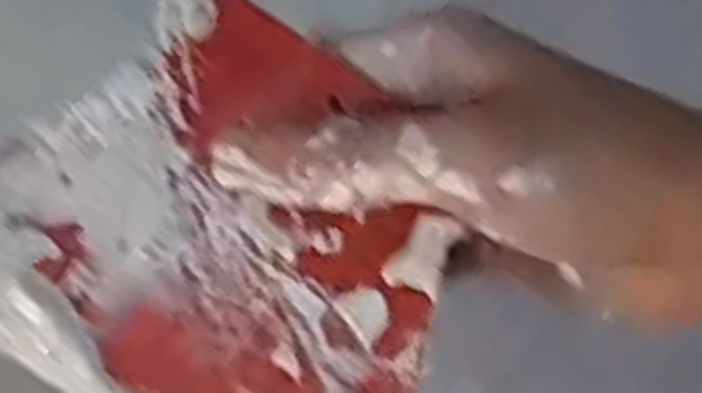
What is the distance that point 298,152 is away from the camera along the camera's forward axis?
0.311 m

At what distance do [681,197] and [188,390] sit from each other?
0.130 metres

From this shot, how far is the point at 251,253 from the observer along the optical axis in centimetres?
32.0

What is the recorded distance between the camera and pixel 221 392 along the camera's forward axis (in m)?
0.314

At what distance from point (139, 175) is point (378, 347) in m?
0.074

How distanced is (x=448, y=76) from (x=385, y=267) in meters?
0.051

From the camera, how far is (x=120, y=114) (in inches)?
12.73

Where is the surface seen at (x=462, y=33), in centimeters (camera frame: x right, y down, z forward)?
(2.9, -4.2, 32.3)

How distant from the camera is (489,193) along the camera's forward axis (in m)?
0.291

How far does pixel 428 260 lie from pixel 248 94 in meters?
0.063

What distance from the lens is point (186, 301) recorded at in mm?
317

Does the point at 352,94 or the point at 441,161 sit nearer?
the point at 441,161

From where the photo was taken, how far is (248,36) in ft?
1.073

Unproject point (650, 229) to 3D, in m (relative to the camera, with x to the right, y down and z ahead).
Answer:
(0.074, 0.008, 0.305)

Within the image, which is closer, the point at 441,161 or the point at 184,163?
the point at 441,161

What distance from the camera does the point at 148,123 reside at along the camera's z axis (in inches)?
12.73

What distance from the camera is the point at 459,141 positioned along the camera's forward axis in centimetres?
29.6

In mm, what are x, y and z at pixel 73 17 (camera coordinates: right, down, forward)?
(-95, -62, 442)

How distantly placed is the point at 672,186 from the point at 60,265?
15.1 centimetres

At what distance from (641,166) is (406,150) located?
56 millimetres
